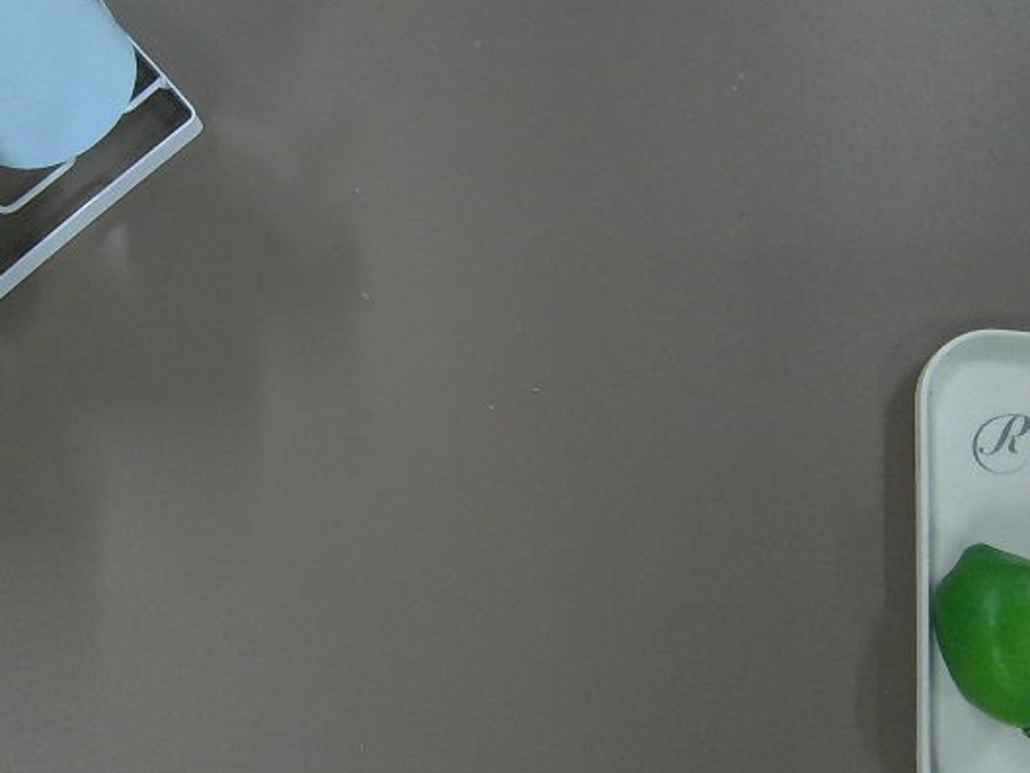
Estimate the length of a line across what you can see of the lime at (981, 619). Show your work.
Real size ~ 6.6 cm
Endpoints: (981, 543), (981, 709)
Apparent size = 709 - 543 = 166 px
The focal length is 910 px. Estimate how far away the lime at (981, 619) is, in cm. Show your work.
Depth = focal length * real size / apparent size = 910 * 6.6 / 166 = 36.2 cm
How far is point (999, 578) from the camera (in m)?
0.362
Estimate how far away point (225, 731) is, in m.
0.394
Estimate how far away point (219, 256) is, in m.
0.433
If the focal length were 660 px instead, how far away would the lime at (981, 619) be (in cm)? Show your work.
Depth = focal length * real size / apparent size = 660 * 6.6 / 166 = 26.2 cm
